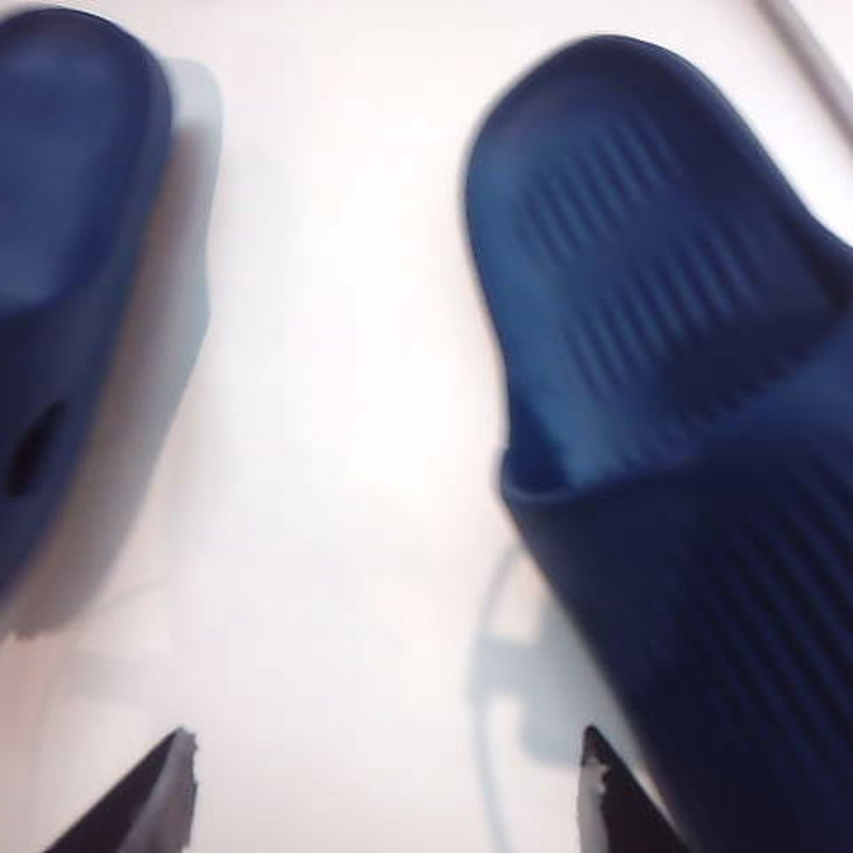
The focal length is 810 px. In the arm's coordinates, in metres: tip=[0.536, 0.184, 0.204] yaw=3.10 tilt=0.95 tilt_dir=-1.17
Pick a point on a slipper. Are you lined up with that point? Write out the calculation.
Slipper: pixel (761, 496)
Spot straight below the gripper: (662, 704)
Offset right in the picture ≈ 0.030 m
Offset up in the picture ≈ 0.039 m
Picture right, in the arm's axes = (cos(yaw), sin(yaw)) = (cos(3.10), sin(3.10)) = (-0.999, 0.042)
Picture up, in the arm's axes = (-sin(yaw), cos(yaw)) = (-0.042, -0.999)
Move = offset right * picture right + offset up * picture up = 0.030 * (-0.999, 0.042) + 0.039 * (-0.042, -0.999) = (-0.032, -0.038) m
New position = tip + move = (0.536, 0.184) + (-0.032, -0.038) = (0.504, 0.146) m
Length of the move = sqrt((-0.032)^2 + (-0.038)^2) = 0.050 m
Lined up (within 0.02 m)? 0.050 >= 0.02, so no
